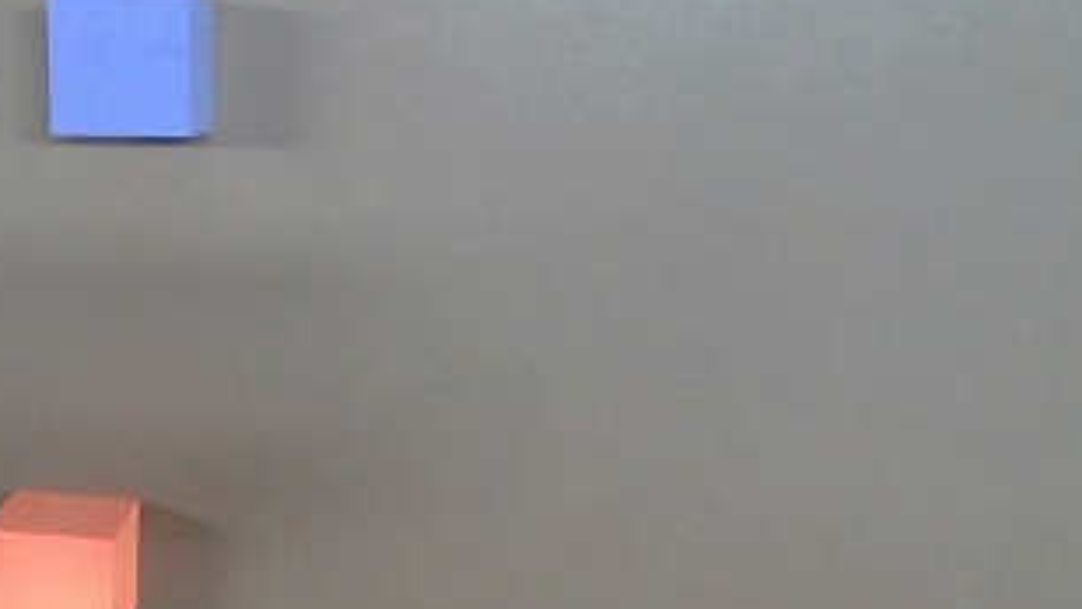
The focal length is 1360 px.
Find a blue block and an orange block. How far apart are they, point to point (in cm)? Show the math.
Blue block: pixel (134, 50), depth ≈ 56.1 cm
Orange block: pixel (54, 547), depth ≈ 61.6 cm
Offset across the image ≈ 21.8 cm
Depth offset = 61.6 − 56.1 = 5.5 cm
Straight-line distance = √(offset across the image² + depth offset²) = √(21.8² + 5.5²) = 22.5 cm
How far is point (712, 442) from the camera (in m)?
0.639
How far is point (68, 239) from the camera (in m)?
0.640
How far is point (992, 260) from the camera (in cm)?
61.2
